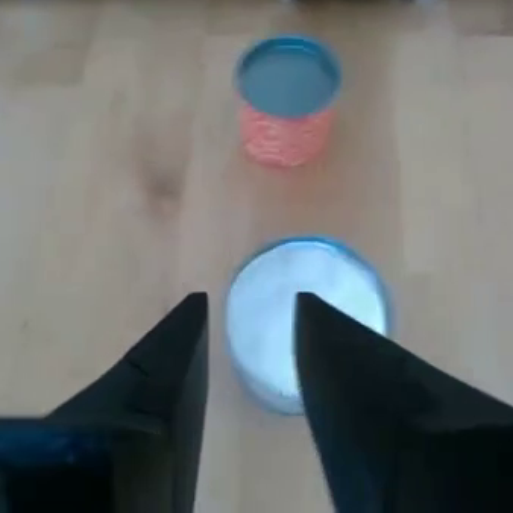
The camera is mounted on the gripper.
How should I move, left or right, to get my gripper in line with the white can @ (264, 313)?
Right, as far as I can tell.
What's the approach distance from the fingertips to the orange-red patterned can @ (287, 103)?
I'd say 8.0in.
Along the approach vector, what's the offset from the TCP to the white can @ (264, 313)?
Approximately 3.2in.
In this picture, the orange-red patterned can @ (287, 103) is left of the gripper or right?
Right, no doubt.
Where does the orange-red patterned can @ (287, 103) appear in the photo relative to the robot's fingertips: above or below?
The orange-red patterned can @ (287, 103) appears above the robot's fingertips in the photo.
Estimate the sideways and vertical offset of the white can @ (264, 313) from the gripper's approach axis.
Move the gripper 0.5in to the right and 1.7in down.
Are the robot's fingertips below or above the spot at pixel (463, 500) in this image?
The robot's fingertips appear above the spot at pixel (463, 500) in the image.
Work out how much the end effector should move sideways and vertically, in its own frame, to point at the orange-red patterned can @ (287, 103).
Go 1.5in to the right and 1.1in up.
